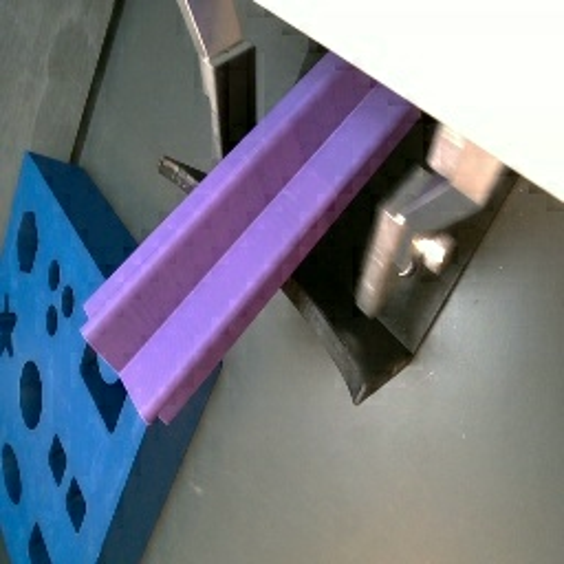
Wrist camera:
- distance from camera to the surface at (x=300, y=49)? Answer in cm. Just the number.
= 20.8
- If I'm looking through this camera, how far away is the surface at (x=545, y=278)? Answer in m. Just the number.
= 0.142
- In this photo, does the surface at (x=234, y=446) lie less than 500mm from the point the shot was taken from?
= yep
